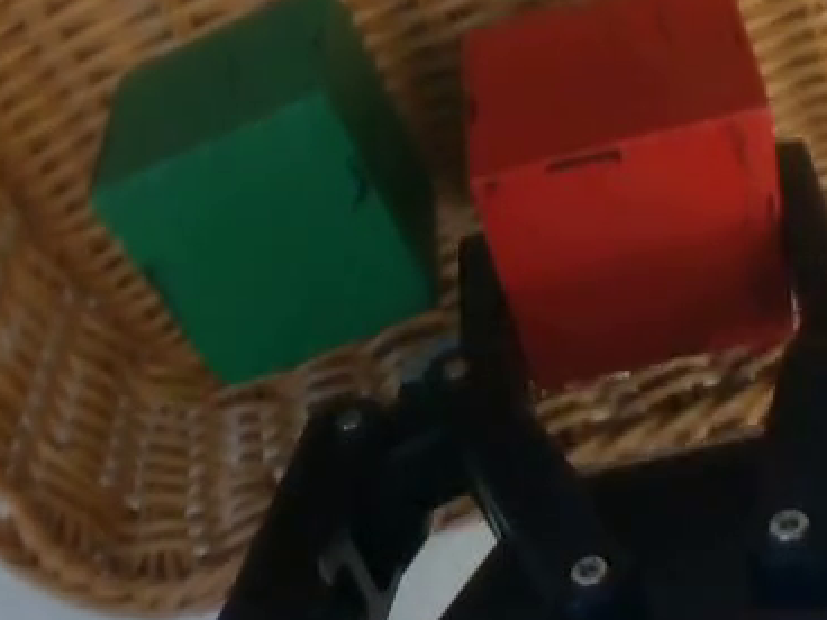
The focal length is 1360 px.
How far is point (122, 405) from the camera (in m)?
0.329
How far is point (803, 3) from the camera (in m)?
0.291
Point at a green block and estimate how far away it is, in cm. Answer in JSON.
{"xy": [261, 183], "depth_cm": 24.8}
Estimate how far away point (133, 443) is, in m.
0.328
